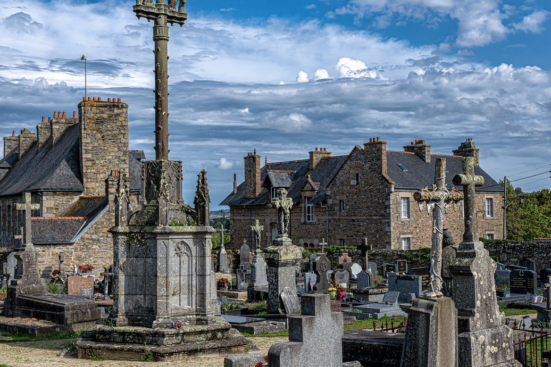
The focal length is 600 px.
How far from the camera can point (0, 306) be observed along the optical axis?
1685 centimetres

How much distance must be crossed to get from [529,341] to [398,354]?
213 centimetres

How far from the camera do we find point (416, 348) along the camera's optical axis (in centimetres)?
661

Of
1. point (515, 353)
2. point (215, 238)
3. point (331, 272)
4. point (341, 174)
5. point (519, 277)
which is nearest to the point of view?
point (515, 353)

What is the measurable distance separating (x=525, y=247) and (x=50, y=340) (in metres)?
23.3

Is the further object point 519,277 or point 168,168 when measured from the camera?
point 519,277

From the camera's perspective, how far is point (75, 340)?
42.0 ft

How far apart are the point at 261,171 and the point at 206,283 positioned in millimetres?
34746

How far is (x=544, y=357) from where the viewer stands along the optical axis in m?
7.29

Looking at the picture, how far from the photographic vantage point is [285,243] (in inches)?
644

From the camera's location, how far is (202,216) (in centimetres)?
1170

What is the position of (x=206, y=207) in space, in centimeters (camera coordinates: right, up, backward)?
(-138, -47, -1182)

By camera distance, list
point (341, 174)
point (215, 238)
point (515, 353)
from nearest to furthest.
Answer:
1. point (515, 353)
2. point (341, 174)
3. point (215, 238)

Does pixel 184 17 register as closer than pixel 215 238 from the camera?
Yes

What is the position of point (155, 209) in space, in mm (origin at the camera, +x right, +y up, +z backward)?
(-2260, -484, -11120)

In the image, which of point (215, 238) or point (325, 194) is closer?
point (325, 194)

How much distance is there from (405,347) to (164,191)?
19.4 feet

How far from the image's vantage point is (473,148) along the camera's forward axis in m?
40.2

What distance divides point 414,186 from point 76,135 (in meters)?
20.1

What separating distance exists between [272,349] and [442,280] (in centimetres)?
516

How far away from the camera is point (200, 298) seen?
37.4 feet

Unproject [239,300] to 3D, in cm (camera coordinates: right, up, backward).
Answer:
(-122, -390, -1988)

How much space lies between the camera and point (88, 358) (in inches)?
427
